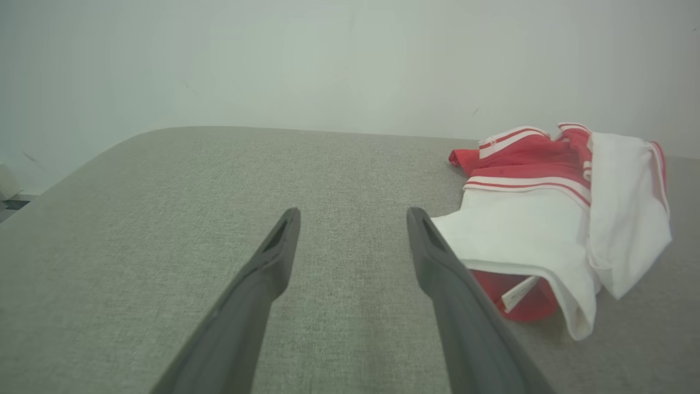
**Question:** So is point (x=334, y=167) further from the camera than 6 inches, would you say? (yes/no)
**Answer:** Yes.

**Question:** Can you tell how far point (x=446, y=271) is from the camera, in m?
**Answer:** 0.075 meters.

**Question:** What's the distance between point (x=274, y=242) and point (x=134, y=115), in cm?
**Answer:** 67.7 centimeters.

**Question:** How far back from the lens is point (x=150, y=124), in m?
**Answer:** 0.562 meters.

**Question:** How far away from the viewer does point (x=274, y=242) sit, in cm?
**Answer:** 8.9 centimeters.

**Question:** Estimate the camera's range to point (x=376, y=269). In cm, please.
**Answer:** 18.8 centimeters.

